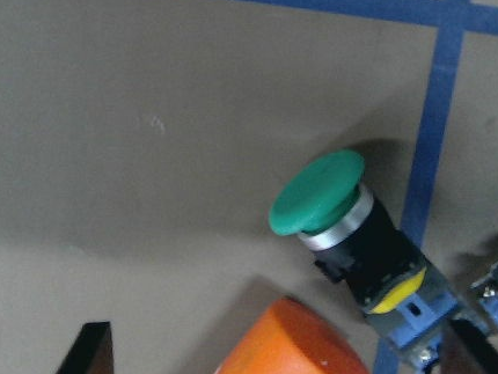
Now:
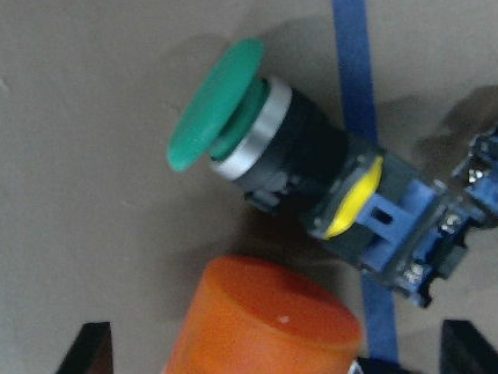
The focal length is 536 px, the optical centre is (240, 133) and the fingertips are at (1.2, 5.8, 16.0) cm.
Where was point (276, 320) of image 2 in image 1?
[317, 361]
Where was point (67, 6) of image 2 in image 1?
[226, 85]
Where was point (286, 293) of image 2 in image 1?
[328, 342]
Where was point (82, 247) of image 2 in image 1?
[179, 259]
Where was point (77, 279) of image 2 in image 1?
[166, 282]
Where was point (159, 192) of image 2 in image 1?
[247, 235]
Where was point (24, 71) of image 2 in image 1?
[181, 122]
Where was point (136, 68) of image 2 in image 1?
[259, 141]
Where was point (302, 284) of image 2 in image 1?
[341, 339]
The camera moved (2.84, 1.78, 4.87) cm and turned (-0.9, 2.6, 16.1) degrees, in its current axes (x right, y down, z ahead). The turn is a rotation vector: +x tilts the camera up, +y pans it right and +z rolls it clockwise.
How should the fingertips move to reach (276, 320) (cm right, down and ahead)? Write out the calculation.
Match in image 1: (317, 361)
Lens distortion: small
Corrected for the turn = (317, 361) rotated by (0.9, -2.6, -16.1) degrees = (350, 323)
Shift in x = 350 − 276 = 74 px
Pixels from centre = 350 − 240 = 110 px
Depth = (focal length × move right − pixels from centre × move ahead) / shift = (536 × 2.84 − 110 × 4.87) / 74 = (1522.24 − 535.7) / 74 = 986.54 / 74 = 13.3 cm
Right of the camera = (x − centre x) × depth / focal length = (276 − 240) × 13.3 / 536 = 0.9 cm
Down from the camera = (y − centre y) × depth / focal length = (320 − 133) × 13.3 / 536 = 4.6 cm
From the fingertips = (right, down, depth) − fingertips = (0.9, 4.6, 13.3) − (1.2, 5.8, 16.0) = (-0.3, -1.2, -2.7) cm
Between the fingers? maybe
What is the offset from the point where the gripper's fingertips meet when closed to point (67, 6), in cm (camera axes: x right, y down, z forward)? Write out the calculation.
Match in image 1: (226, 85)
Lens distortion: small
Corrected for the turn = (226, 85) rotated by (0.9, -2.6, -16.1) degrees = (188, 86)
Shift in x = 188 − 67 = 121 px
Pixels from centre = 188 − 240 = -52 px
Depth = (focal length × move right − pixels from centre × move ahead) / shift = (536 × 2.84 − (-52) × 4.87) / 121 = (1522.24 − (-253.24)) / 121 = 1775.48 / 121 = 14.7 cm
Right of the camera = (x − centre x) × depth / focal length = (67 − 240) × 14.7 / 536 = -4.7 cm
Down from the camera = (y − centre y) × depth / focal length = (6 − 133) × 14.7 / 536 = -3.5 cm
From the fingertips = (right, down, depth) − fingertips = (-4.7, -3.5, 14.7) − (1.2, 5.8, 16.0) = (-5.9, -9.3, -1.3) cm
Between the fingers? no
